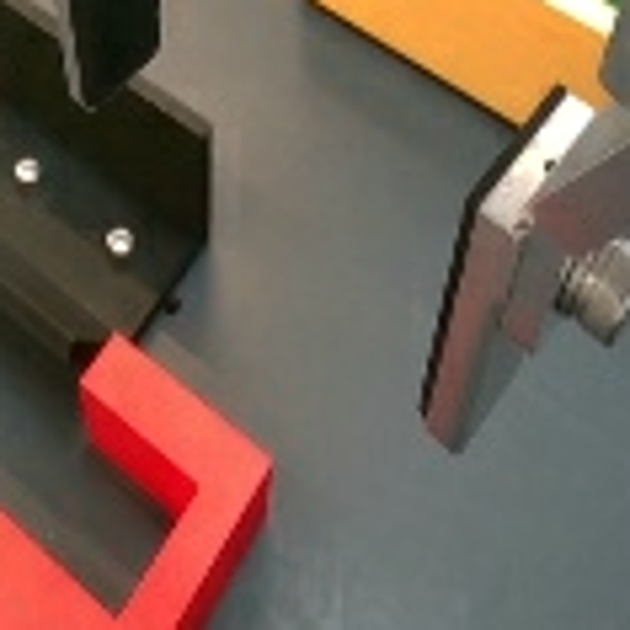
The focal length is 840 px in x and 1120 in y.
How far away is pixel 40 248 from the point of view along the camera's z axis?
0.332 m

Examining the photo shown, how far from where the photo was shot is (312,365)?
329mm

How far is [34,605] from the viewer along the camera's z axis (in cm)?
24.1

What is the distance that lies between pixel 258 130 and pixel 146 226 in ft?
0.228

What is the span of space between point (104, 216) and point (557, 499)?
197 mm

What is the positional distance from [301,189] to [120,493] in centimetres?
13.4

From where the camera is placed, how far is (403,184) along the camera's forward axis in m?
0.378

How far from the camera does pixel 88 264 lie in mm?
331

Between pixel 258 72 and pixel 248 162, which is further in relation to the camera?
pixel 258 72

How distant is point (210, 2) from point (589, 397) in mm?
230

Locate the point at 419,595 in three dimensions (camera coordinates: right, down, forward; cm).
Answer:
(3.6, 7.3, 29.0)

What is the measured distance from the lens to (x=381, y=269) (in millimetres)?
355

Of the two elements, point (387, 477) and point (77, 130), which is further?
point (77, 130)

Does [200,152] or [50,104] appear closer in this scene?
[200,152]

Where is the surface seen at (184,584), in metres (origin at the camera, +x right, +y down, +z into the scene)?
(-0.040, 0.062, 0.250)

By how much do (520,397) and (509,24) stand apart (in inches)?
4.89

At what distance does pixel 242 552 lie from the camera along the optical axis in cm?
28.6

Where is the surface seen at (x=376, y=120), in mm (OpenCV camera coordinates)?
(27, -67, 394)

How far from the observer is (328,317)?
0.340 meters

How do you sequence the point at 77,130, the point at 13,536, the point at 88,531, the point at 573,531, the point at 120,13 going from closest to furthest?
the point at 120,13 < the point at 13,536 < the point at 88,531 < the point at 573,531 < the point at 77,130

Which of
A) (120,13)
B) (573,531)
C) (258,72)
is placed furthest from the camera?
(258,72)

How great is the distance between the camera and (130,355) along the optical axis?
286 millimetres

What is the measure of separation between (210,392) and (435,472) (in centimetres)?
8.7
